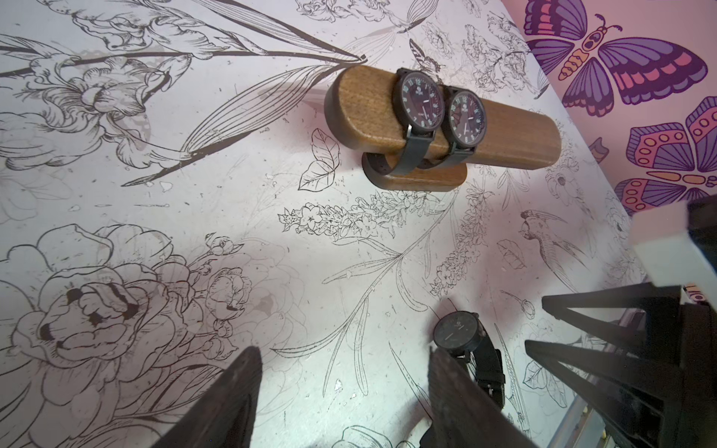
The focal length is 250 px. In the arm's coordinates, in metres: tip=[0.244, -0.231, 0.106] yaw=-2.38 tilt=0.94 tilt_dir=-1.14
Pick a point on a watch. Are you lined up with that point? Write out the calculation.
Watch: at (464, 125)
Where the gripper would land if it went straight down: (290, 348)
Offset right in the picture ≈ 0.098 m
Offset up in the picture ≈ 0.144 m
Picture right, in the arm's axes = (cos(yaw), sin(yaw)) = (cos(-2.38), sin(-2.38)) = (-0.724, -0.690)
Picture up, in the arm's axes = (-sin(yaw), cos(yaw)) = (0.690, -0.724)
Move = offset right · picture right + offset up · picture up = 0.098 · (-0.724, -0.690) + 0.144 · (0.690, -0.724) = (0.028, -0.172) m
New position = tip + move = (0.244, -0.231) + (0.028, -0.172) = (0.272, -0.403) m
Distance to move = √(0.028² + (-0.172)²) = 0.174 m
Lined up (within 0.02 m)? 0.174 ≥ 0.02, so no
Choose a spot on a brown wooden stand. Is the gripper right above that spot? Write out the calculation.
Brown wooden stand: at (521, 142)
Where the gripper would land if it went straight down: (290, 348)
Offset right in the picture ≈ 0.181 m
Offset up in the picture ≈ 0.161 m
Picture right, in the arm's axes = (cos(yaw), sin(yaw)) = (cos(-2.38), sin(-2.38)) = (-0.724, -0.690)
Picture up, in the arm's axes = (-sin(yaw), cos(yaw)) = (0.690, -0.724)
Move = offset right · picture right + offset up · picture up = 0.181 · (-0.724, -0.690) + 0.161 · (0.690, -0.724) = (-0.020, -0.241) m
New position = tip + move = (0.244, -0.231) + (-0.020, -0.241) = (0.224, -0.472) m
Distance to move = √((-0.020)² + (-0.241)²) = 0.242 m
Lined up (within 0.02 m)? 0.242 ≥ 0.02, so no
